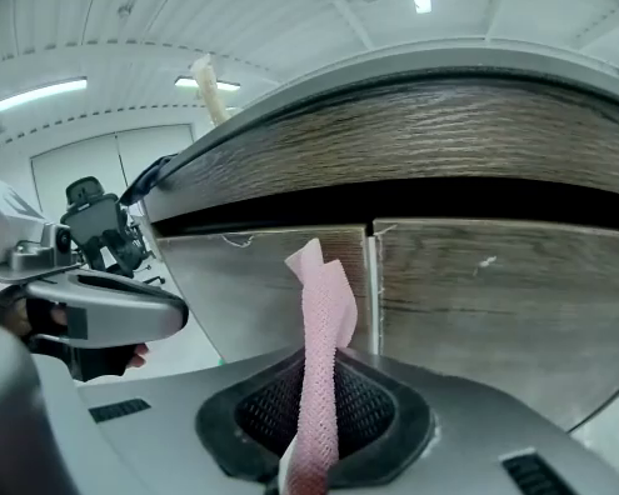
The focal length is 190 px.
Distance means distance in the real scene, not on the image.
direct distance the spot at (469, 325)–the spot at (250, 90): 188.7 inches
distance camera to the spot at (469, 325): 4.2 inches
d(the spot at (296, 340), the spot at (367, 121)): 8.8 inches
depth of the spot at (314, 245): 5.3 inches
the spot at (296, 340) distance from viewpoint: 8.4 inches
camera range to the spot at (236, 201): 6.3 inches
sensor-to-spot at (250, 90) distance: 128.3 inches
